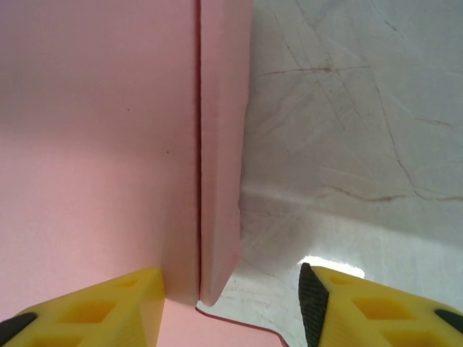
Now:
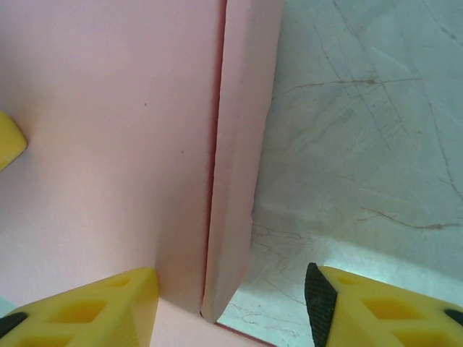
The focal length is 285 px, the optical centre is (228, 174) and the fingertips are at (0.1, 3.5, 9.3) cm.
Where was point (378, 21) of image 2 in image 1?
[332, 14]
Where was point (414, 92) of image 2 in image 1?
[364, 79]
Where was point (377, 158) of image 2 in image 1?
[335, 139]
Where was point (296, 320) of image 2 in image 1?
[268, 292]
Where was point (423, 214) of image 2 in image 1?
[375, 188]
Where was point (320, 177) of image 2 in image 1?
[285, 158]
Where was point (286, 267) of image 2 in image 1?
[258, 244]
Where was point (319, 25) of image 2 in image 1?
[280, 17]
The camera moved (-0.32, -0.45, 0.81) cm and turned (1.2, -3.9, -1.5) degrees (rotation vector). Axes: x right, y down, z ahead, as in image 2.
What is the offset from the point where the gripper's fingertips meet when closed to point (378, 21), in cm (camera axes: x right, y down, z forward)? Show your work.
Match in image 1: (332, 14)
Lens distortion: small
Without the rotation = (332, 14) rotated by (-1.2, 3.9, 1.5) degrees = (357, 20)
Disparity in x = 357 - 378 = -21 px
Pixels from centre = 357 - 228 = 129 px
Depth = (focal length * move right - pixels from centre * move ahead) / disparity = (285 * (-0.32) - 129 * 0.81) / (-21) = (-91.2 - 104.49) / (-21) = -195.69 / (-21) = 9.3 cm
Right of the camera: about 5.0 cm
Down from the camera: about -5.1 cm
Offset = (right, down, depth) - fingertips = (5.0, -5.1, 9.3) - (0.1, 3.5, 9.3) = (4.9, -8.6, 0.0) cm
Would closing now pinch that exact spot? no
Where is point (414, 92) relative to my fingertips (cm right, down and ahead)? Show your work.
Match in image 1: (364, 79)
Lens distortion: small
Without the rotation = (364, 79) rotated by (-1.2, 3.9, 1.5) degrees = (390, 86)
Disparity in x = 390 - 414 = -24 px
Pixels from centre = 390 - 228 = 162 px
Depth = (focal length * move right - pixels from centre * move ahead) / disparity = (285 * (-0.32) - 162 * 0.81) / (-24) = (-91.2 - 131.22) / (-24) = -222.42 / (-24) = 9.3 cm
Right of the camera = (x - centre x) * depth / focal length = (414 - 228) * 9.3 / 285 = 6.1 cm
Down from the camera = (y - centre y) * depth / focal length = (92 - 174) * 9.3 / 285 = -2.7 cm
Offset = (right, down, depth) - fingertips = (6.1, -2.7, 9.3) - (0.1, 3.5, 9.3) = (6.0, -6.2, 0.0) cm
Would closing now pinch that exact spot? no
